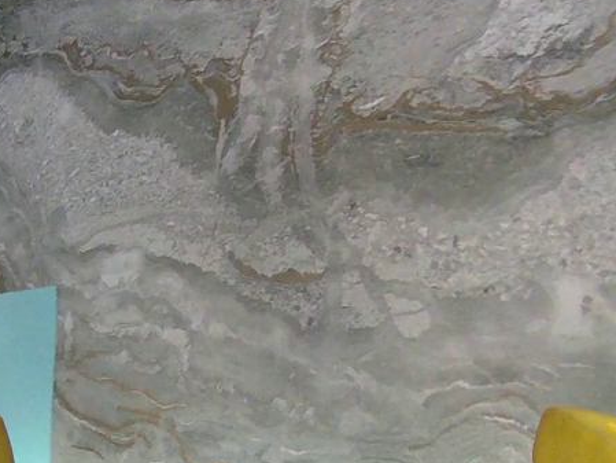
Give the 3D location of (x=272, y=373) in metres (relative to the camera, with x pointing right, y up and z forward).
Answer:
(-0.013, -0.050, 0.190)

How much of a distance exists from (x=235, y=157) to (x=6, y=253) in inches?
5.40

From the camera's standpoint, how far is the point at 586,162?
16.4 centimetres

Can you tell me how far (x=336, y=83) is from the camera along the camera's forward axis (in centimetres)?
20.3

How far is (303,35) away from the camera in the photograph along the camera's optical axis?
21.4 cm

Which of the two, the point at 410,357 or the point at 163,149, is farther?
the point at 163,149

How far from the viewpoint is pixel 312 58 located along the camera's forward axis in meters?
0.210

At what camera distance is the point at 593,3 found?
6.80 inches

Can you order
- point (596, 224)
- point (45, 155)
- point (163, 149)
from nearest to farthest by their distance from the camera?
point (596, 224) < point (163, 149) < point (45, 155)

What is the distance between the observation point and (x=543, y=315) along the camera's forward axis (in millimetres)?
161

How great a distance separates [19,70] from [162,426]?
21.0 centimetres

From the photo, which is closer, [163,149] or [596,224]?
[596,224]

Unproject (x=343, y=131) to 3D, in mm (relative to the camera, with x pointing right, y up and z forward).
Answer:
(13, 37, 198)

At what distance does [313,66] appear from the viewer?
0.685 ft

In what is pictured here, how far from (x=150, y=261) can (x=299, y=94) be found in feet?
0.303

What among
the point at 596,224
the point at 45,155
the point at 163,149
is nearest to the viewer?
the point at 596,224

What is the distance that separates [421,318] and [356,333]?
0.88 inches

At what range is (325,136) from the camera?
0.201 meters

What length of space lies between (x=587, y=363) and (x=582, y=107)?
7.5 cm

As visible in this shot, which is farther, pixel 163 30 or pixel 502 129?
pixel 163 30

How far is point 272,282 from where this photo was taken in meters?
0.197

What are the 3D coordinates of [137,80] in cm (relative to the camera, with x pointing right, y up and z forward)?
(-8.0, 7.1, 24.6)
